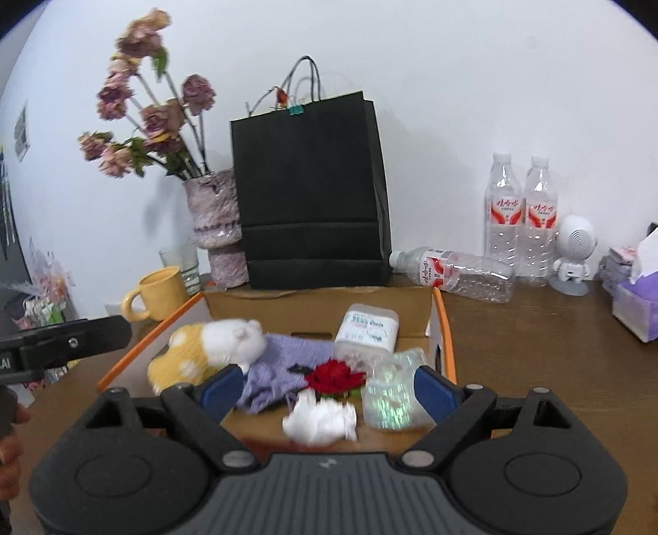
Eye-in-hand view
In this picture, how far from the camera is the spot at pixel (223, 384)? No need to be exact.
107 mm
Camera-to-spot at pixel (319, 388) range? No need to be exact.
274 mm
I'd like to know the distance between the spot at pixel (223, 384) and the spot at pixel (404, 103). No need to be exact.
533 mm
